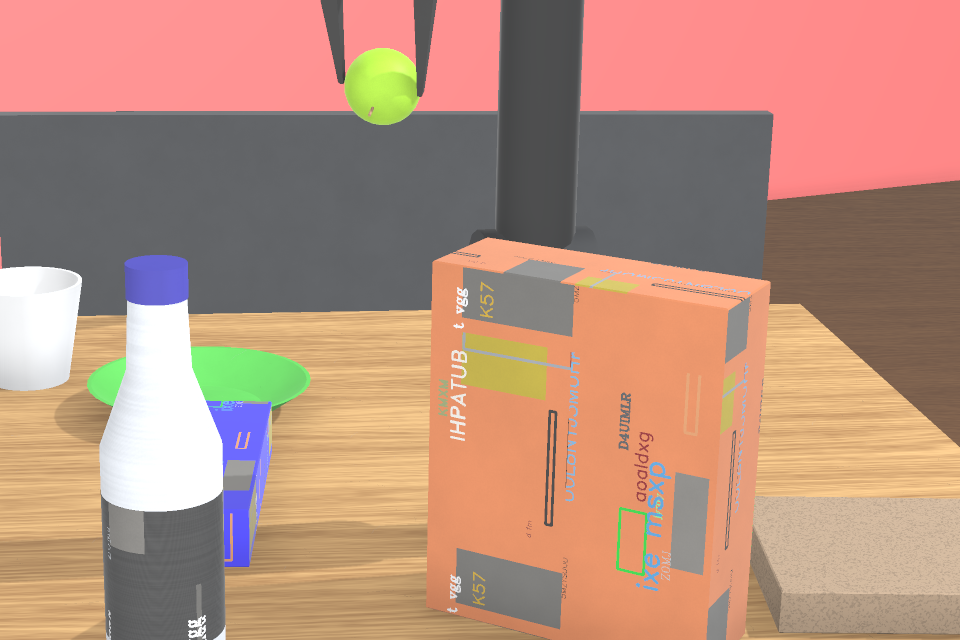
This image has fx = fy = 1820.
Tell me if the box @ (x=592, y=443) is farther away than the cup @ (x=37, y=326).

No

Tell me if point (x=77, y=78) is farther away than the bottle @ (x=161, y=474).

Yes

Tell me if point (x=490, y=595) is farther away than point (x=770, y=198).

No

